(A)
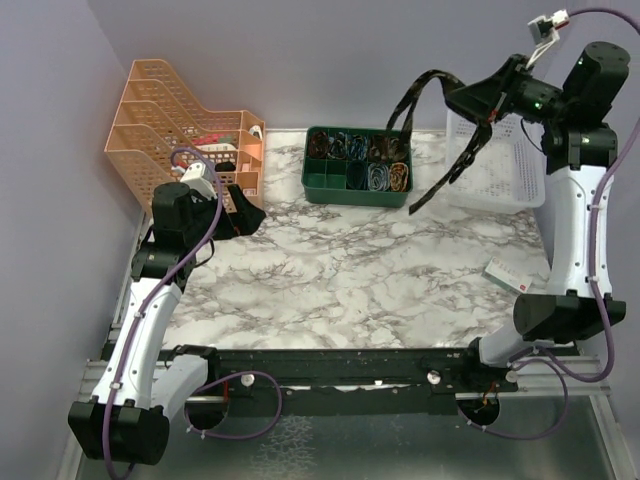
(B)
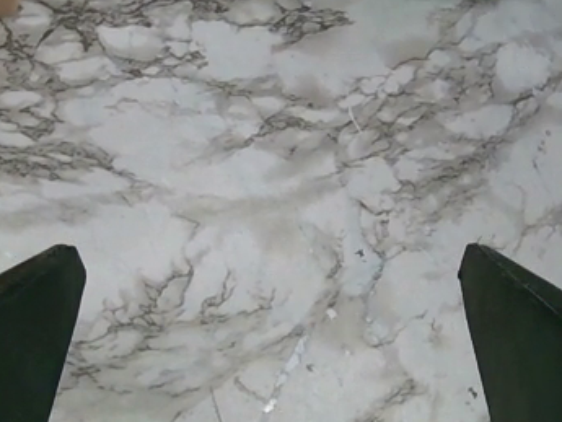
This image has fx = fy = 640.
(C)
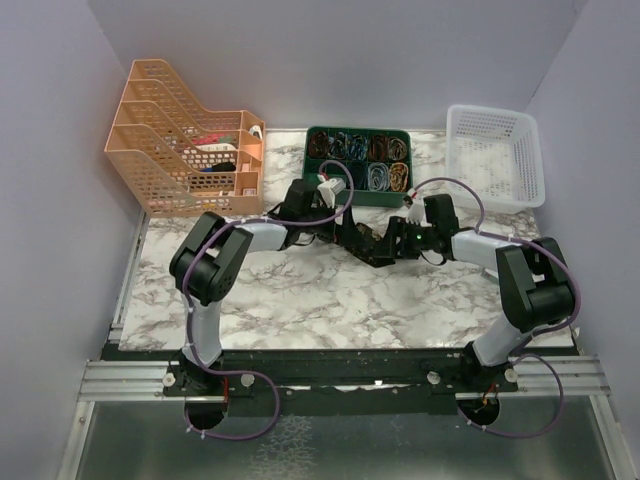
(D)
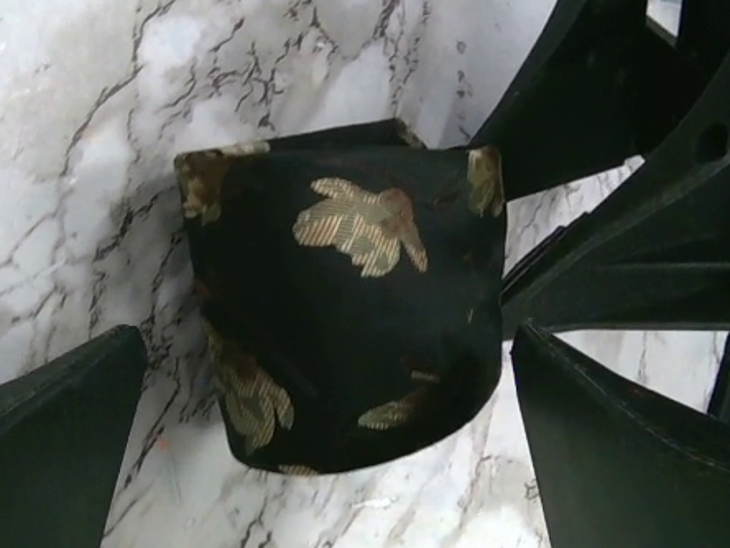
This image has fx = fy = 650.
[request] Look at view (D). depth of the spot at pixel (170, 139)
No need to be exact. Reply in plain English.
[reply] The z-distance from the camera to the spot at pixel (170, 139) is 18 cm.
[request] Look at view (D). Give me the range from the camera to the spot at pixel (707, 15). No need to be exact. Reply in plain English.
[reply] As far as I can tell, the spot at pixel (707, 15) is 18 cm from the camera.
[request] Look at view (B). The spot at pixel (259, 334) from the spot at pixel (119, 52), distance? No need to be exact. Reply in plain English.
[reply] From the spot at pixel (259, 334) to the spot at pixel (119, 52) it is 19 cm.
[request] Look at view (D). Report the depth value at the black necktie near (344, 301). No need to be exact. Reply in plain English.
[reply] The range from the camera to the black necktie near (344, 301) is 13 cm.
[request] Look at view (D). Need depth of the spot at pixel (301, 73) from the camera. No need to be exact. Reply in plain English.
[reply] The distance from the camera to the spot at pixel (301, 73) comes out to 21 cm.
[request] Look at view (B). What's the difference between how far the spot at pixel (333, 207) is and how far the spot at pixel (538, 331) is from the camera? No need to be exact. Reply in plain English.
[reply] Relative to the spot at pixel (538, 331), the spot at pixel (333, 207) is further back by 33 cm.
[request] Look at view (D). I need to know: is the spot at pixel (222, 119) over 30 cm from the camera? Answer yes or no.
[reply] no
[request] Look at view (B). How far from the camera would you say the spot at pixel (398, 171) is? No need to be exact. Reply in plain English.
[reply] Looking through the camera, the spot at pixel (398, 171) is about 46 cm away.
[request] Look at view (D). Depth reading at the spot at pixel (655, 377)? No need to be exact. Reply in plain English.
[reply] The distance from the camera to the spot at pixel (655, 377) is 35 cm.
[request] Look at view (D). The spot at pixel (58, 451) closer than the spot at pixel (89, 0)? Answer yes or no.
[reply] yes
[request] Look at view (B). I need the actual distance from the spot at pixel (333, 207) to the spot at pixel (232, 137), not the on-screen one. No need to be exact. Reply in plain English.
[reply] A straight line from the spot at pixel (333, 207) to the spot at pixel (232, 137) would be 8 cm long.
